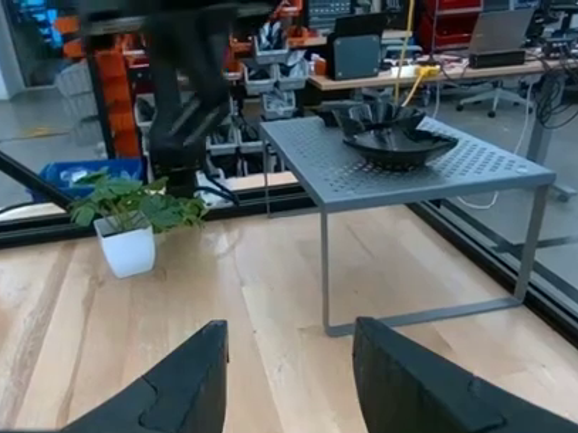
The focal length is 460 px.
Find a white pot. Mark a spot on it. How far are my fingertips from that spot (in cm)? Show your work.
Where the fingertips would meet: pixel (287, 337), depth: about 10.9 cm
White pot: pixel (128, 247), depth: about 59.9 cm
Ahead = object depth - fingertip depth = 59.9 - 10.9 = 49.0 cm
Right of the fingertips: about -16.0 cm
Down from the fingertips: about -3.3 cm
Straight-line distance = sqrt(ahead^2 + right^2 + down^2) = sqrt(49.0^2 + (-16.0)^2 + (-3.3)^2) = 51.7 cm
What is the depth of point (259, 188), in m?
0.824
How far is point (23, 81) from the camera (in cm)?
489.7
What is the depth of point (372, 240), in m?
0.667
